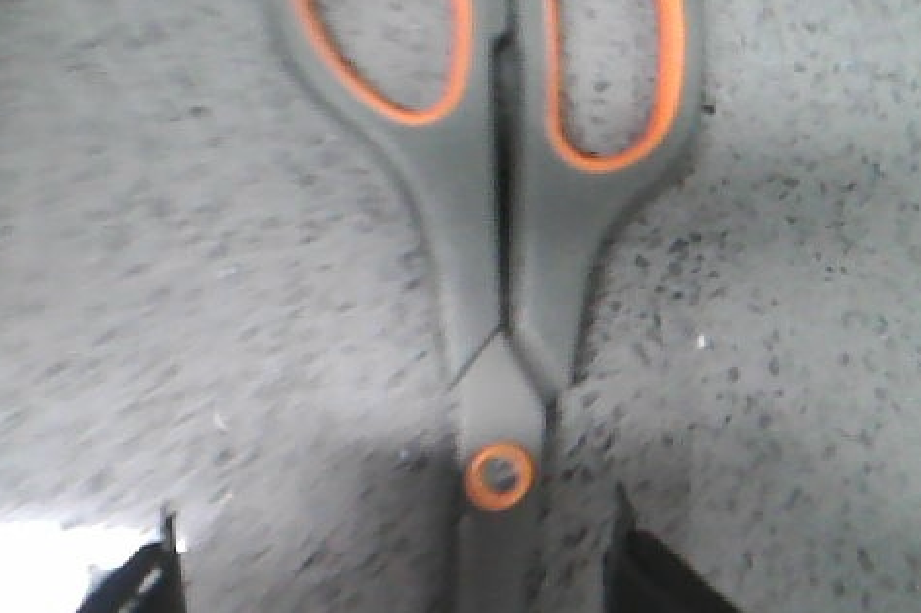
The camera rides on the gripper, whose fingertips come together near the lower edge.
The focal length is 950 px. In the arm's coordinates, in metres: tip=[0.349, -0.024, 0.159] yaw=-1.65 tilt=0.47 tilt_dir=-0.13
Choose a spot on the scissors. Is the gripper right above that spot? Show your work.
Scissors: at (516, 205)
Spot straight below the gripper: (390, 555)
Error right in the image ≈ 0.024 m
Error up in the image ≈ 0.062 m
Image right, in the arm's axes = (cos(yaw), sin(yaw)) = (cos(-1.65), sin(-1.65)) = (-0.079, -0.997)
Image up, in the arm's axes = (-sin(yaw), cos(yaw)) = (0.997, -0.079)
Move = error right × image right + error up × image up = 0.024 × (-0.079, -0.997) + 0.062 × (0.997, -0.079) = (0.060, -0.029) m
Goal = tip + move = (0.349, -0.024) + (0.060, -0.029) = (0.409, -0.053) m
Distance to move = √(0.060² + (-0.029)²) = 0.067 m
Lined up (within 0.02 m)? 0.067 ≥ 0.02, so no
